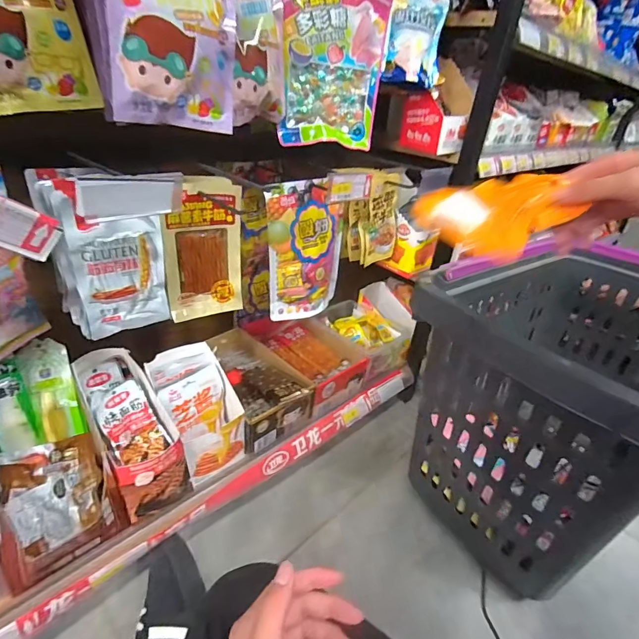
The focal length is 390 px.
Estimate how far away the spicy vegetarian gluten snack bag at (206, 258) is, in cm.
61.1
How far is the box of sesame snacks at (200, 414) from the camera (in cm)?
66.3
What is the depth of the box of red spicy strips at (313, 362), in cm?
88.9
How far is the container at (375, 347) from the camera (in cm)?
97.3
